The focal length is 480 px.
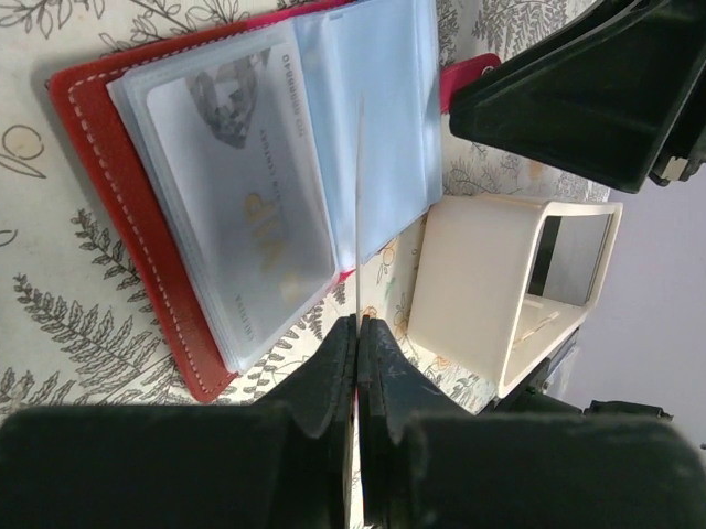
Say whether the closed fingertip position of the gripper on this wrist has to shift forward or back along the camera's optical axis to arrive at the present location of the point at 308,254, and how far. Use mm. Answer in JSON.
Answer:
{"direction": "forward", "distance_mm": 22}

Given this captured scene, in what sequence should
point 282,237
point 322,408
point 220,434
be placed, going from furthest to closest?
point 282,237
point 322,408
point 220,434

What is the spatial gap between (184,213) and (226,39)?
0.158 feet

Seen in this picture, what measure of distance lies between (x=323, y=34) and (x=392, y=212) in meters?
0.079

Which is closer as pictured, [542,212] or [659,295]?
[542,212]

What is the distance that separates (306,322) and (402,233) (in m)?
0.073

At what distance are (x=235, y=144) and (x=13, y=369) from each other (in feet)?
0.256

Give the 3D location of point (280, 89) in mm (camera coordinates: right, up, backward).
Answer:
(-22, 53, -144)

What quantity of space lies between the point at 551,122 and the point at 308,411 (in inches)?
6.63

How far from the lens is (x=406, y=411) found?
0.076 meters

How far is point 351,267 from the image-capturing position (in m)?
0.200

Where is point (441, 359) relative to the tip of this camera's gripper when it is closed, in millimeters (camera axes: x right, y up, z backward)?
(59, -45, -174)

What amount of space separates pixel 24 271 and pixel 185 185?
0.136ft

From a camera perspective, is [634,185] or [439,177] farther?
[439,177]

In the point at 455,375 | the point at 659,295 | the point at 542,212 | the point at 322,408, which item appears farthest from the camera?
the point at 659,295

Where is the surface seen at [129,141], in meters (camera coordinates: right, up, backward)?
(-0.053, 0.029, -0.114)

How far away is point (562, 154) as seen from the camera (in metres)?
0.196

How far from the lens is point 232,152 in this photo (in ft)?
0.443

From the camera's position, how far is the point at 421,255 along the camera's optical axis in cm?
25.1

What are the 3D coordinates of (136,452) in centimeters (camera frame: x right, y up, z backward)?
(-1.4, -1.3, -3.2)

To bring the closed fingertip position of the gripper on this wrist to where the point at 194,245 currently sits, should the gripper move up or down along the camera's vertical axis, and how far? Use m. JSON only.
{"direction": "up", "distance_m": 0.026}

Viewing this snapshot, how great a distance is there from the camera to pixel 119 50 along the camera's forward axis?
4.47 inches

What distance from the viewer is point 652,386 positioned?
2.355ft

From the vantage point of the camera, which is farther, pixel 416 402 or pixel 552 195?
pixel 552 195

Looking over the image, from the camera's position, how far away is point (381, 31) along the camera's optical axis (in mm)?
173

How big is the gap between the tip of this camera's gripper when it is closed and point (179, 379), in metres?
0.060

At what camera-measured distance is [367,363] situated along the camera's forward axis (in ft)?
0.330
